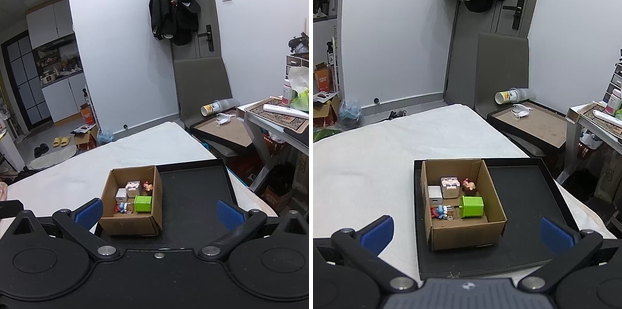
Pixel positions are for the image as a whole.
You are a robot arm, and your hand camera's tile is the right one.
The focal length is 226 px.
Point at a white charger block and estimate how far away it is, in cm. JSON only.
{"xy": [435, 194], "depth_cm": 56.0}
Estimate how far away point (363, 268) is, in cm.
6.4
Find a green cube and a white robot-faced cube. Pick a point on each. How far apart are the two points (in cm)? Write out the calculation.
Green cube: at (471, 206), depth ≈ 52.1 cm
White robot-faced cube: at (450, 187), depth ≈ 56.2 cm
Difference in the image plane ≈ 6.5 cm
Depth difference = 56.2 − 52.1 = 4.1 cm
Distance = √(difference in the image plane² + depth difference²) = √(6.5² + 4.1²) = 7.7 cm
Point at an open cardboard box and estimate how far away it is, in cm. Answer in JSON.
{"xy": [464, 236], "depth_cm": 43.7}
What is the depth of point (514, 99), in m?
1.141
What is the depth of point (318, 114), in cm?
136.6
